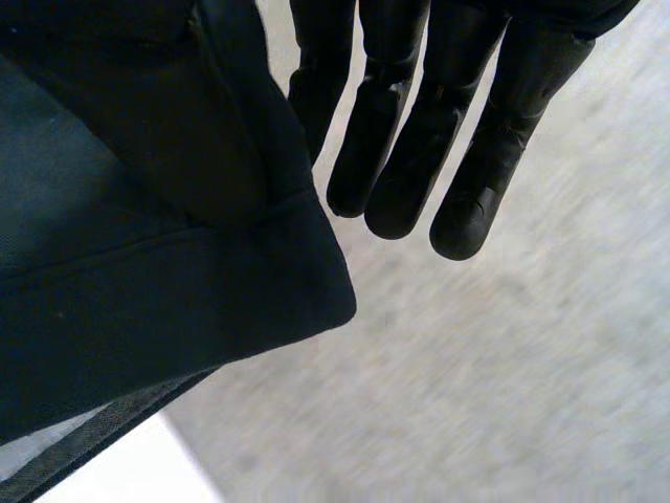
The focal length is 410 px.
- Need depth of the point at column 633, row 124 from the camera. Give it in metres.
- The depth is 0.637 m.
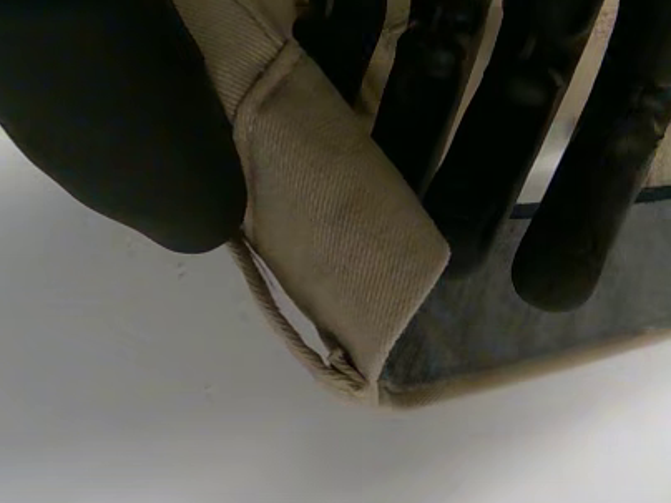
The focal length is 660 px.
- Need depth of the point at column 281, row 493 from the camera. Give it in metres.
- The depth is 0.190 m.
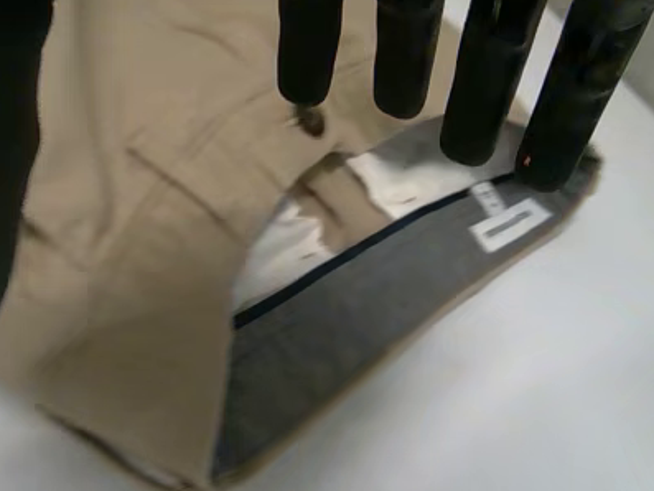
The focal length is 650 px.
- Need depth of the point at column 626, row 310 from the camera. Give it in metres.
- The depth is 0.372 m.
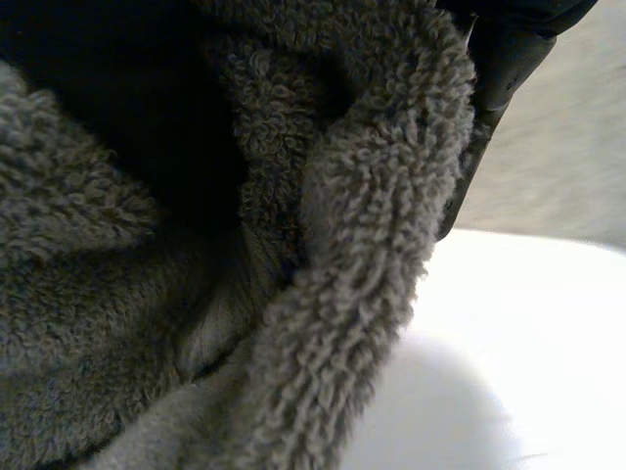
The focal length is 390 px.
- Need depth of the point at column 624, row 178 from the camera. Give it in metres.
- The depth is 0.468 m.
